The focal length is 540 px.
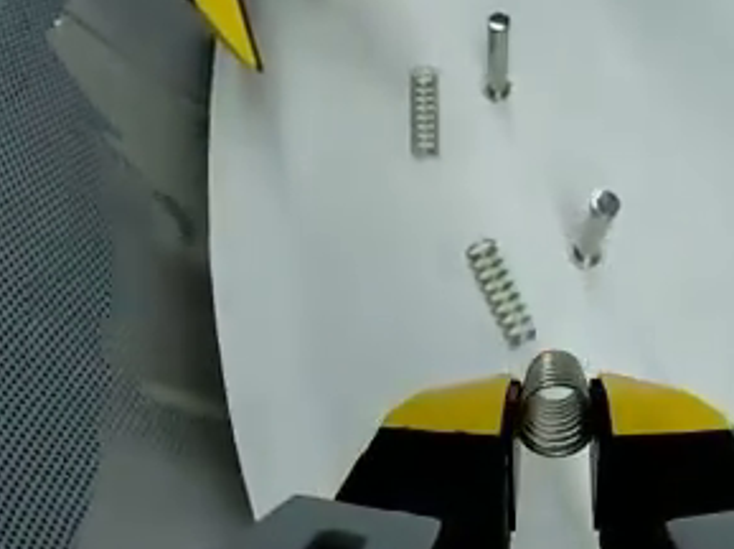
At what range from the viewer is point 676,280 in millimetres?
233

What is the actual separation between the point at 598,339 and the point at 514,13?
0.707 ft

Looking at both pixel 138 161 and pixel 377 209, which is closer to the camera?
pixel 377 209

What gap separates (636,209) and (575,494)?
0.148 m

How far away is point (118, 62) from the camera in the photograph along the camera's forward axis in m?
0.317

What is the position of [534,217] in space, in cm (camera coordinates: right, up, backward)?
(8.5, 2.8, -26.2)

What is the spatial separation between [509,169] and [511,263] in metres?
0.053

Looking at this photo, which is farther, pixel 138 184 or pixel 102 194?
pixel 138 184

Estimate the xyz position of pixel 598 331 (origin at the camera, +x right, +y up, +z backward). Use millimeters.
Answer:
(106, -30, -236)

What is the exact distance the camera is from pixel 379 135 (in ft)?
0.977

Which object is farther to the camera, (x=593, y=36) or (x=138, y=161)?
(x=138, y=161)

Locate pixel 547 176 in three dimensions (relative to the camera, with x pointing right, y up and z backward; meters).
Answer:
(0.094, 0.051, -0.267)

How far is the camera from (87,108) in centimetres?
29.2

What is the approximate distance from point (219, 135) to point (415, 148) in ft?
0.417

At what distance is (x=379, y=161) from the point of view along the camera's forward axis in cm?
29.2

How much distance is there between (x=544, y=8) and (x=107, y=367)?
34.5 centimetres

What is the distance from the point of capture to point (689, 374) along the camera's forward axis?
0.218 metres

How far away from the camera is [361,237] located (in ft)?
0.915

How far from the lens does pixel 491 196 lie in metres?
0.271

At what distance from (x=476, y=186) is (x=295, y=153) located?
0.106 m

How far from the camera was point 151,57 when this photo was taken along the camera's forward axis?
0.343 m
